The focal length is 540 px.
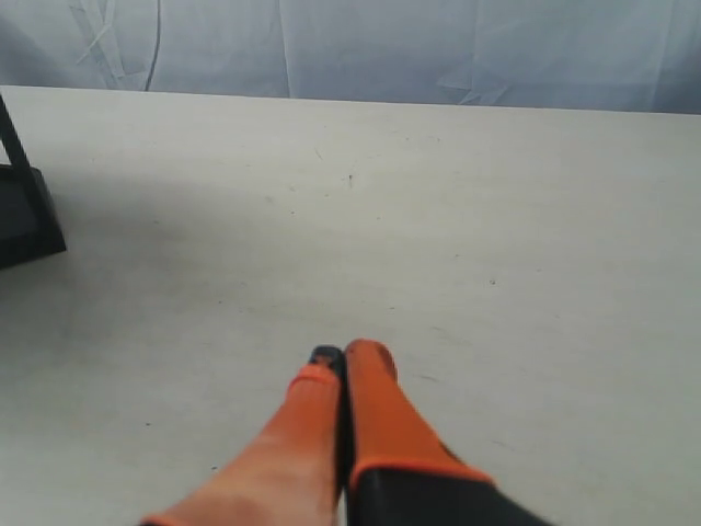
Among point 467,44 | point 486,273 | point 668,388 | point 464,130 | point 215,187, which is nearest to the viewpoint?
point 668,388

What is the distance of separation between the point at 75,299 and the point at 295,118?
0.331m

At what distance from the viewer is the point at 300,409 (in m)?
0.087

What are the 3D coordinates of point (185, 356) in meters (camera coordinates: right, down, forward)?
(-0.105, 0.075, 0.350)

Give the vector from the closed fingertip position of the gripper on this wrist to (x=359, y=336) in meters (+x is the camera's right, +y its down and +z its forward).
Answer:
(0.008, 0.032, 0.239)

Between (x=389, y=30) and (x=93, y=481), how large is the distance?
1.957 feet

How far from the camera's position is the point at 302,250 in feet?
1.429

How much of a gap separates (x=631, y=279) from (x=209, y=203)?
35.3 cm

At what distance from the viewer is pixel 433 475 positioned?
0.070 m

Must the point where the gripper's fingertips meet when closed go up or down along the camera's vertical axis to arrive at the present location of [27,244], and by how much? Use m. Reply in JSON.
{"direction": "up", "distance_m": 0.029}

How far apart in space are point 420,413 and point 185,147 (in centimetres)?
39.9

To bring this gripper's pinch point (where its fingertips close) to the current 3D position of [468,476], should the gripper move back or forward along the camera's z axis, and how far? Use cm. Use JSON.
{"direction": "back", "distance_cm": 5.0}

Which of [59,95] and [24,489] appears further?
[59,95]

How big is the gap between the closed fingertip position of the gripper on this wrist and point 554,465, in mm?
215

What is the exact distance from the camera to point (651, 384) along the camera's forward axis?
1.066 ft

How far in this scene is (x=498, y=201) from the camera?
1.591 ft

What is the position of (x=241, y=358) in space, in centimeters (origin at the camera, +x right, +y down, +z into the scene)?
(-6.9, 7.6, 34.7)

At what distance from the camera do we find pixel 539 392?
32.1 cm

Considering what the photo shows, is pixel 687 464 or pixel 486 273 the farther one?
pixel 486 273

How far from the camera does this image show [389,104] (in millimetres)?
661

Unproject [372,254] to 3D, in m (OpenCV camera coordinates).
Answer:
(0.019, 0.011, 0.428)

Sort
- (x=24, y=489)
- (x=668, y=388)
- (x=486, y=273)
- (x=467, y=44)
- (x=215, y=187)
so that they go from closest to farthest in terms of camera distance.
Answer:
(x=24, y=489)
(x=668, y=388)
(x=486, y=273)
(x=215, y=187)
(x=467, y=44)

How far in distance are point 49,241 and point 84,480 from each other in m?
0.218

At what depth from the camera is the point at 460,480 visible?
0.226 ft

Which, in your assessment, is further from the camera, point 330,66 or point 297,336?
point 330,66

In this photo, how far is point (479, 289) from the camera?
1.290ft

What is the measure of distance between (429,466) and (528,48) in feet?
2.272
